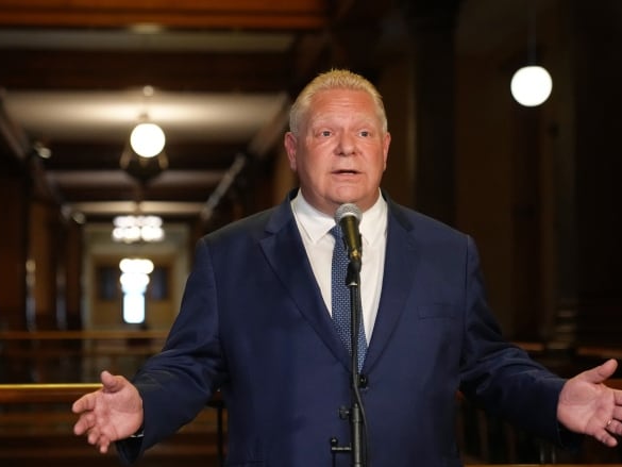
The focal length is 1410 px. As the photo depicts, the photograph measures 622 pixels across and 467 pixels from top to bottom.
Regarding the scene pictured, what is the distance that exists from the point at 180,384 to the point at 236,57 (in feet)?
43.9

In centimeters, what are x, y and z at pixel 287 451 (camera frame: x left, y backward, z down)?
(4, -264, 41)

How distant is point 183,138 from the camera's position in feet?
71.1

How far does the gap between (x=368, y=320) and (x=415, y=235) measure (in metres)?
0.21

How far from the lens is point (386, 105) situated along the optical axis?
15510 mm

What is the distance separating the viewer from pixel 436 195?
10882 millimetres

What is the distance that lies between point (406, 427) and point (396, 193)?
43.5 feet

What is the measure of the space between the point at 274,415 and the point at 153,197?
2864cm

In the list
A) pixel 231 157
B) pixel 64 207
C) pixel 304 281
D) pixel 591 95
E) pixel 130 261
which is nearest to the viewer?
pixel 304 281

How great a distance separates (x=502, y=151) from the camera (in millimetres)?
15751

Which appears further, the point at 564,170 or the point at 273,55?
the point at 273,55

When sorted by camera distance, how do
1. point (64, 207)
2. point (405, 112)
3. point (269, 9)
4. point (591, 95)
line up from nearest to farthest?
point (591, 95), point (269, 9), point (405, 112), point (64, 207)

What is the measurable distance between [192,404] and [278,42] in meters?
12.6

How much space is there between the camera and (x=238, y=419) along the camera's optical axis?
272 centimetres

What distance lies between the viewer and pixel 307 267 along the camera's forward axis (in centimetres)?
273

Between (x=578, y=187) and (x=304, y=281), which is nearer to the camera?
(x=304, y=281)

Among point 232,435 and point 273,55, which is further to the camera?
point 273,55

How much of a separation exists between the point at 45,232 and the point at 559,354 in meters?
23.9

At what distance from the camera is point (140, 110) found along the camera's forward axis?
61.1ft

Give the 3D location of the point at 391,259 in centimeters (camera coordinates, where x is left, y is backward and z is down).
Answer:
(-16, -274, 5)

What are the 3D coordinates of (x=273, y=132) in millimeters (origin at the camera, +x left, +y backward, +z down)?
(499, -18966, -1356)

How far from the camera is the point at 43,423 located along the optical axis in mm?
12469

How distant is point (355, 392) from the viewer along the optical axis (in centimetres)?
241
